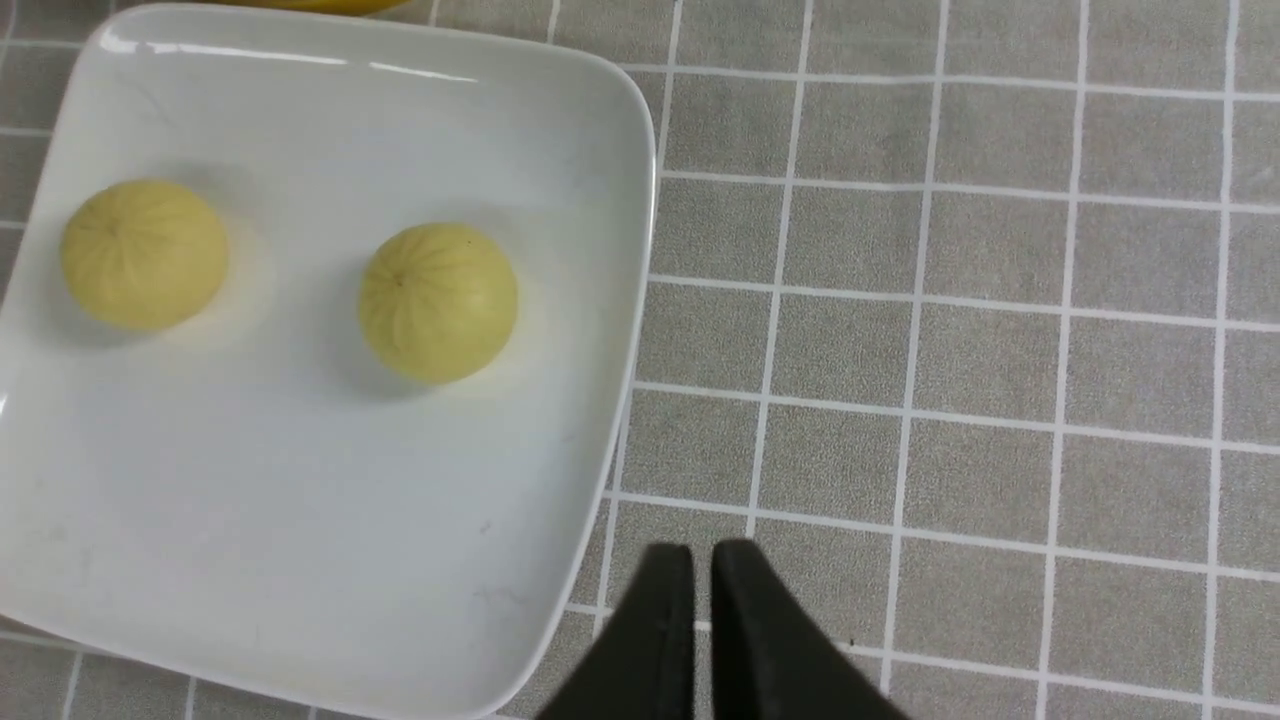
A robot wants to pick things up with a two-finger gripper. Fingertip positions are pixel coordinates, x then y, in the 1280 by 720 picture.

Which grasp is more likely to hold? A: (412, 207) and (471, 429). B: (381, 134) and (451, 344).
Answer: A

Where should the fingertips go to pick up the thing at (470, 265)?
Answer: [[386, 402], [514, 222]]

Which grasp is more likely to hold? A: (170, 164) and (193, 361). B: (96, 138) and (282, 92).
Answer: A

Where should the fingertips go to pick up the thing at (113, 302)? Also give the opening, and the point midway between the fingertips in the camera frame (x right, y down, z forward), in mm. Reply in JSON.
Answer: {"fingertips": [[121, 357], [216, 172]], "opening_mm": 78, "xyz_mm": [-184, -42, 342]}

